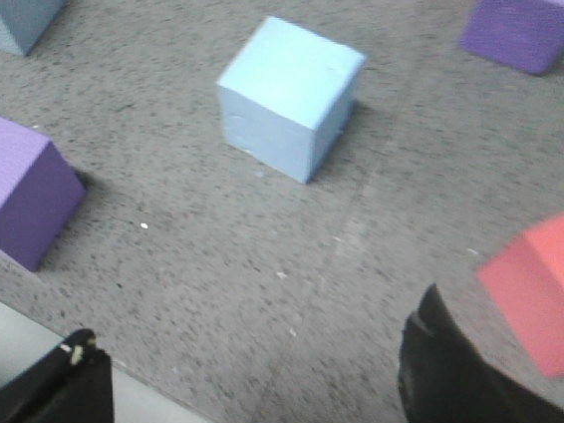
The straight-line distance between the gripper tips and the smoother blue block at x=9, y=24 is 0.319 m.
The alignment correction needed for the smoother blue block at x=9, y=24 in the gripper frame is 0.162 m to the left and 0.081 m up.
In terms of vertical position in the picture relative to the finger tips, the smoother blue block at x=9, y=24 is further up.
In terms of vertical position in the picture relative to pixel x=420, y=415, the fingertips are further up.
